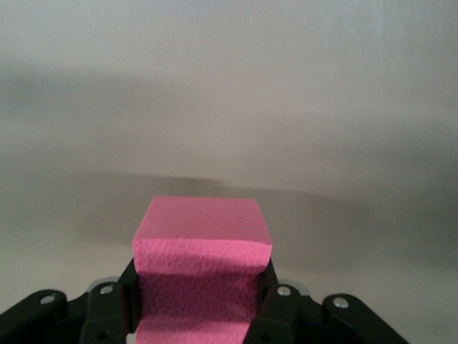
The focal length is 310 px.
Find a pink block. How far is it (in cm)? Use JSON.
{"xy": [203, 248], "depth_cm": 13.0}
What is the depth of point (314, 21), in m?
0.189
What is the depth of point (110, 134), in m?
0.219
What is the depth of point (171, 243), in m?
0.128
